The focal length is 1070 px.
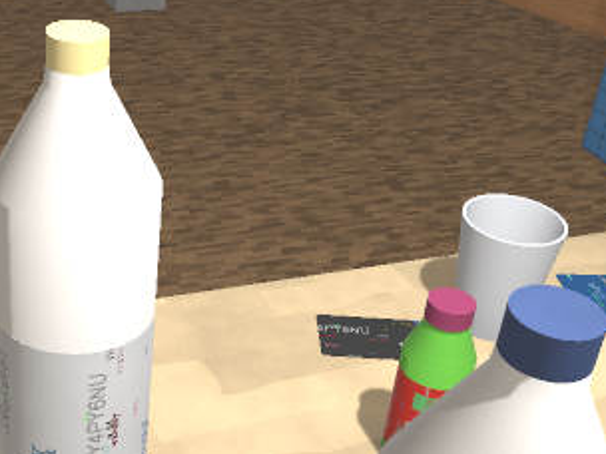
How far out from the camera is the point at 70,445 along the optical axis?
56.5 centimetres

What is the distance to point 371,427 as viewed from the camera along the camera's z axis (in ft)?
2.48

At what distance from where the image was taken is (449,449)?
1.135ft

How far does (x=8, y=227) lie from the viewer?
1.662 ft

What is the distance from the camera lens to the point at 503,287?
0.83 meters

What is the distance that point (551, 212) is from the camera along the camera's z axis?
2.832ft

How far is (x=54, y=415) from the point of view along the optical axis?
0.55 metres

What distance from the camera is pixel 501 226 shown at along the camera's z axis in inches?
34.89
